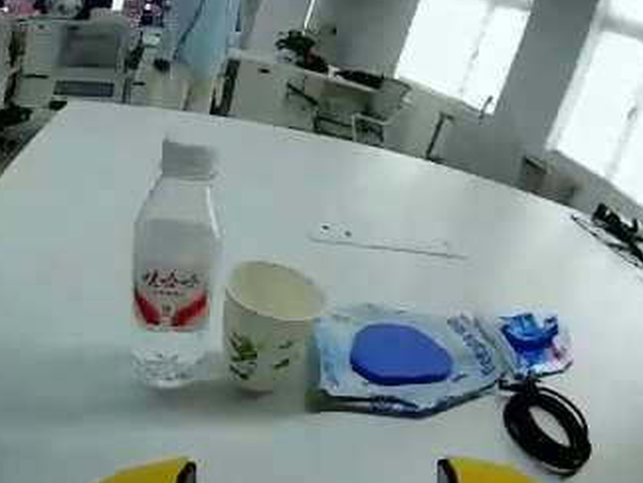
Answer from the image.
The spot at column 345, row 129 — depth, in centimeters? around 334.3cm
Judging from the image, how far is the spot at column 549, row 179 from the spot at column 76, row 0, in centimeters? around 340.2cm
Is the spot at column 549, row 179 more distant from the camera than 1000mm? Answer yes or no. yes
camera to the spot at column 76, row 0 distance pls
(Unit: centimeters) around 222.2cm
